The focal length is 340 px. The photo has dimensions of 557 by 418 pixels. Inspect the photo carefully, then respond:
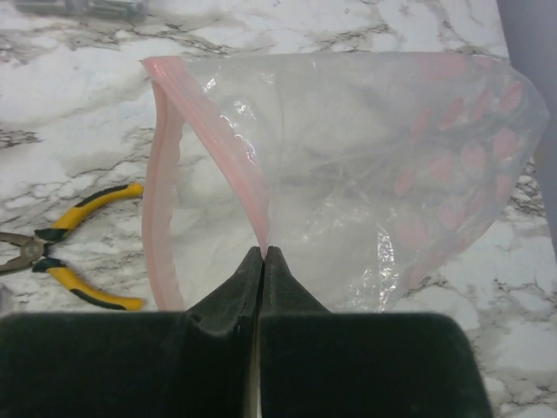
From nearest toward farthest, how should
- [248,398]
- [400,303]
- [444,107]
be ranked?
[248,398] < [400,303] < [444,107]

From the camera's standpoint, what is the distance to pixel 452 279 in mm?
372

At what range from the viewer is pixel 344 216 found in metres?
0.350

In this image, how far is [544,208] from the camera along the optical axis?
413 mm

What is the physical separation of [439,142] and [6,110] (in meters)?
0.438

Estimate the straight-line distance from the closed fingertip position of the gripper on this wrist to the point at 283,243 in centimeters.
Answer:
18.6

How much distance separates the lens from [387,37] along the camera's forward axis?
0.417m

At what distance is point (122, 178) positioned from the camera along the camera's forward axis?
32.7 centimetres

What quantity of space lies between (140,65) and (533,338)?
51.9cm

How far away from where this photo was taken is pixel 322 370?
3.0cm

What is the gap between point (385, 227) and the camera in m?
0.353

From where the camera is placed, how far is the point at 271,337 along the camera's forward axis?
0.107 ft

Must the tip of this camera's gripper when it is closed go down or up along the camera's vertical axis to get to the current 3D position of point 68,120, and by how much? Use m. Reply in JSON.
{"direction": "up", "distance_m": 0.107}

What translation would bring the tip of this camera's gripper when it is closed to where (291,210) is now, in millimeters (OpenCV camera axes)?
(17, -20, 196)

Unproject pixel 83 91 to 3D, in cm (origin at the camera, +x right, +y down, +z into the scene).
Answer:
(-19.6, -11.8, 33.5)

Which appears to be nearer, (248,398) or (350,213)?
(248,398)

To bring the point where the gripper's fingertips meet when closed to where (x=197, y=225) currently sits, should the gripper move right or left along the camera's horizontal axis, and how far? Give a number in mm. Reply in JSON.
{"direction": "left", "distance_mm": 74}

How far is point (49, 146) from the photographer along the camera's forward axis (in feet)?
1.049

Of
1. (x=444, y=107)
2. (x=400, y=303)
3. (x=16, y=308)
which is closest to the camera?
(x=16, y=308)

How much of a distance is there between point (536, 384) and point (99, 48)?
0.584 metres

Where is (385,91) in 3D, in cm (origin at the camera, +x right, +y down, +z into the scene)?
(11.8, -13.4, 38.2)

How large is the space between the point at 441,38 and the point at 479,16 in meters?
0.074

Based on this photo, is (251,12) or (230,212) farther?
(251,12)

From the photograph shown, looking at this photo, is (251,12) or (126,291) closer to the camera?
(126,291)

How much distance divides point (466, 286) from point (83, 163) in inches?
16.40

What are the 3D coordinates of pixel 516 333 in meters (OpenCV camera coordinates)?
(0.261, 0.136, 0.374)

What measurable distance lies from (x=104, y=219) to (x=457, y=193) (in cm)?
36.0
